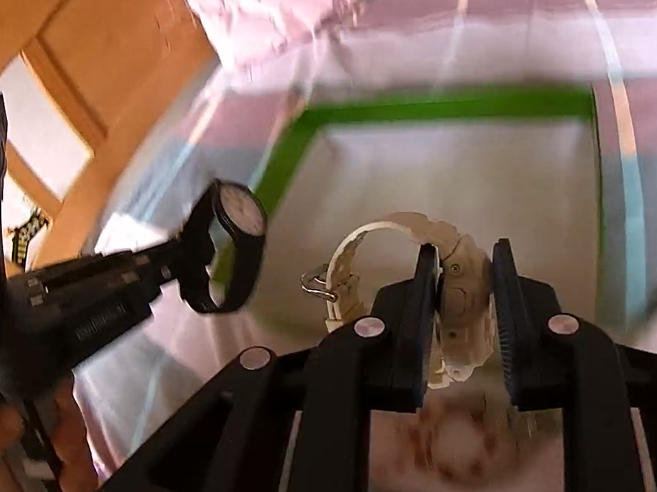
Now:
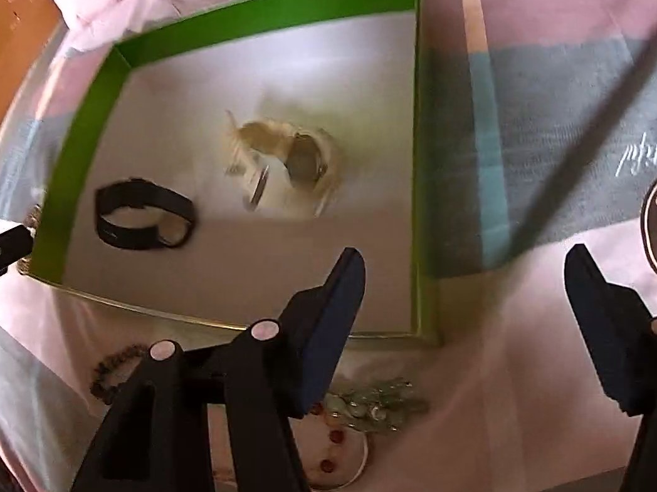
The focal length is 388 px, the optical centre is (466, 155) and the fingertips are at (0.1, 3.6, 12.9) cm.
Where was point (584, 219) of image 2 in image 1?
out of view
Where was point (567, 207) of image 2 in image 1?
out of view
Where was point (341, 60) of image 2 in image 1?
[514, 152]
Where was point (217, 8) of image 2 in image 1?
[396, 88]
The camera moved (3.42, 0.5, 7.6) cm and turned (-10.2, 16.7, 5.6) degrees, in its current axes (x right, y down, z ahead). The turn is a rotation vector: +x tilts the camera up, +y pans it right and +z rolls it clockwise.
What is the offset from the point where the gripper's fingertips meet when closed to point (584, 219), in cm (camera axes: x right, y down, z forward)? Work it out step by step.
Match in image 1: out of view, so can't triangulate
Estimated depth ≈ 20.0 cm
Right of the camera ≈ 6.3 cm
Down from the camera ≈ 3.4 cm
Offset = (right, down, depth) - fingertips = (6.3, 3.4, 20.0) - (0.1, 3.6, 12.9) = (6.2, -0.2, 7.1) cm
Between the fingers? no
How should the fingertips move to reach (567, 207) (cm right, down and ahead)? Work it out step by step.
Match in image 1: out of view, so can't triangulate
Estimated depth ≈ 19.5 cm
Right of the camera ≈ 5.2 cm
Down from the camera ≈ 2.7 cm
Offset = (right, down, depth) - fingertips = (5.2, 2.7, 19.5) - (0.1, 3.6, 12.9) = (5.1, -0.9, 6.6) cm
Between the fingers? no
